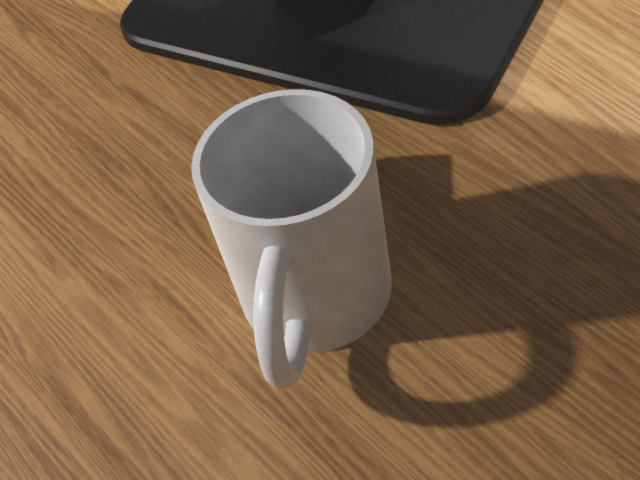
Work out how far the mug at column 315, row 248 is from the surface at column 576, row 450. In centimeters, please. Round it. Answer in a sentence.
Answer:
Between the mug at column 315, row 248 and the surface at column 576, row 450, the distance is 12 centimetres.
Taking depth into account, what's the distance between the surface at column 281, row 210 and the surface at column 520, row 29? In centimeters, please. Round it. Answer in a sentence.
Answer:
The distance separating the surface at column 281, row 210 and the surface at column 520, row 29 is roughly 16 centimetres.
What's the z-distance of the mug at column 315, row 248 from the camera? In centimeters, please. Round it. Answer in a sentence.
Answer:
The mug at column 315, row 248 is at a depth of 30 centimetres.
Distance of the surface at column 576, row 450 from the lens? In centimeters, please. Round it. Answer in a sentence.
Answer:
Relative to the camera, the surface at column 576, row 450 sits at a depth of 32 centimetres.
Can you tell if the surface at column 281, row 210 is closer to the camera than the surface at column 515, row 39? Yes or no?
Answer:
Yes
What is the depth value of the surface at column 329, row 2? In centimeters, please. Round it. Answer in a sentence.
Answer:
Seen from the camera, the surface at column 329, row 2 lies at a depth of 47 centimetres.
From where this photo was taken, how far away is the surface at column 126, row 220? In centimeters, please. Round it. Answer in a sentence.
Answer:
Relative to the camera, the surface at column 126, row 220 sits at a depth of 41 centimetres.
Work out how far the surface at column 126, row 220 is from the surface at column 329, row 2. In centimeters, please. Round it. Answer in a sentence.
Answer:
The straight-line distance between the surface at column 126, row 220 and the surface at column 329, row 2 is 16 centimetres.
